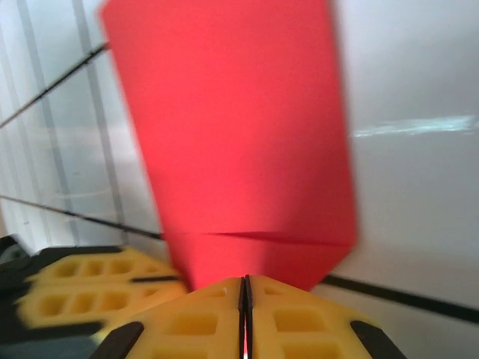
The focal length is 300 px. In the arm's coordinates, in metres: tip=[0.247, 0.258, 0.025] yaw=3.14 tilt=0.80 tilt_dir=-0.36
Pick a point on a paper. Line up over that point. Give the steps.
Paper: pixel (232, 134)
Spot straight below the gripper: (271, 275)
Gap right in the picture ≈ -0.015 m
Gap up in the picture ≈ 0.048 m
Picture right, in the arm's axes = (cos(yaw), sin(yaw)) = (cos(3.14), sin(3.14)) = (-1.000, 0.002)
Picture up, in the arm's axes = (-sin(yaw), cos(yaw)) = (-0.002, -1.000)
Move = gap right × picture right + gap up × picture up = -0.015 × (-1.000, 0.002) + 0.048 × (-0.002, -1.000) = (0.015, -0.048) m
New position = tip + move = (0.247, 0.258) + (0.015, -0.048) = (0.262, 0.210) m
Length of the move = √(0.015² + (-0.048)²) = 0.050 m
Lined up to begin with (within 0.02 m)? 0.050 ≥ 0.02, so no
